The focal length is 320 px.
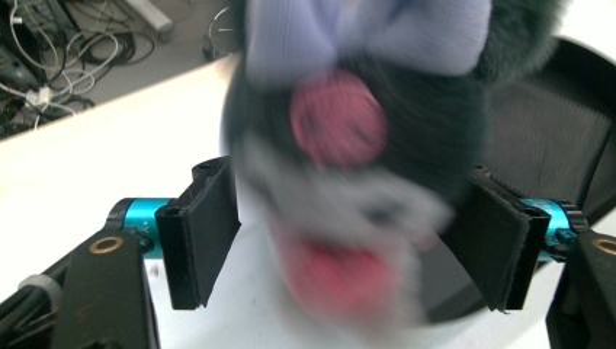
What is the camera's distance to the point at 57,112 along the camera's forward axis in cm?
104.5

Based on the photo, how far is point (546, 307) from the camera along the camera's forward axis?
0.176 meters

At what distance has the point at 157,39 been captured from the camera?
1.280m

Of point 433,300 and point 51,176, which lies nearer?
point 433,300

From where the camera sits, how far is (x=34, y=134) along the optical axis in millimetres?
243

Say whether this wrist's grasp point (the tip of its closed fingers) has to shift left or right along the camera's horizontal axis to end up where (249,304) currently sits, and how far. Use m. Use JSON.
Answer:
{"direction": "left", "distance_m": 0.042}

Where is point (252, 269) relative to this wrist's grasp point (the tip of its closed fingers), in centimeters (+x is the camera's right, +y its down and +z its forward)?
(-4.2, 4.7, 6.8)

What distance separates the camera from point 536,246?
0.072 m

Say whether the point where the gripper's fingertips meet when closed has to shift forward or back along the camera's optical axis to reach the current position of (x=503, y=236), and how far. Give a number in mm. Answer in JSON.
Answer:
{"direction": "back", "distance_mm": 37}

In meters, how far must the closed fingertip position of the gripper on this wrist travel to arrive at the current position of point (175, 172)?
0.142

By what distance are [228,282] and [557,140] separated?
239 millimetres

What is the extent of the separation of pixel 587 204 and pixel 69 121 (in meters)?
0.381

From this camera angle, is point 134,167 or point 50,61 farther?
point 50,61

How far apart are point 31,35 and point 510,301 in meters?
1.519

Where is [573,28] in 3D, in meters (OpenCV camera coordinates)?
(0.271, -0.149, 0.320)

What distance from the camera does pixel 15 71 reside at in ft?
3.497

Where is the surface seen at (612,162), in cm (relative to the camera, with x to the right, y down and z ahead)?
(21.3, -0.9, 21.9)

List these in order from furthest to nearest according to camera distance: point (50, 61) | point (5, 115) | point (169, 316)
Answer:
point (50, 61)
point (5, 115)
point (169, 316)

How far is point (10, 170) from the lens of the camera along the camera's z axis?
214 millimetres

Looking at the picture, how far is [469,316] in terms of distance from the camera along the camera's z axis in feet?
0.564

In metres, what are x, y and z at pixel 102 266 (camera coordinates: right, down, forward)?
(-0.039, 0.017, 0.059)

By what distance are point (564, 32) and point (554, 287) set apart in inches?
10.74

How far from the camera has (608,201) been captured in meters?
0.203

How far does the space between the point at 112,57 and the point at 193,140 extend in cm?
124.8

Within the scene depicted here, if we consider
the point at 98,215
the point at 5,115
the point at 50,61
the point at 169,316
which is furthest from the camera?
the point at 50,61

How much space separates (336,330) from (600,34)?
38.8cm
